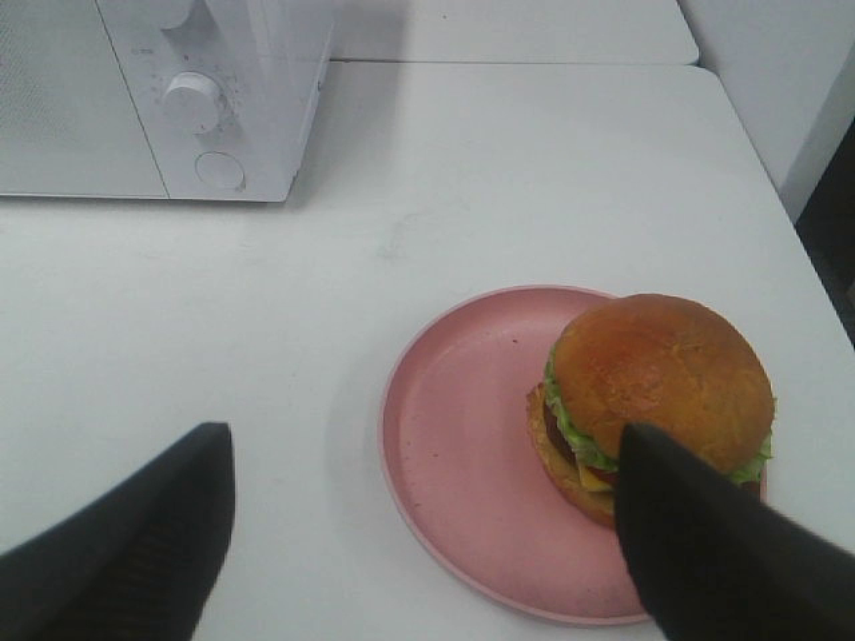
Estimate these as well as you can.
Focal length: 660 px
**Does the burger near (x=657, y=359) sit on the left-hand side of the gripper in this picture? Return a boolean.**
False

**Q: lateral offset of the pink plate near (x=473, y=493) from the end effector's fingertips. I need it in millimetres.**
right 30

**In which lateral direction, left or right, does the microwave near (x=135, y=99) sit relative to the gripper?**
left

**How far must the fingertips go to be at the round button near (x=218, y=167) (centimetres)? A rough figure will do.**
43

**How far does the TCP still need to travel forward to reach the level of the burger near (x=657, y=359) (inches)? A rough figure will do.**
7

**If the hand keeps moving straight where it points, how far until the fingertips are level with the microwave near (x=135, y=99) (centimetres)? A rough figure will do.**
38

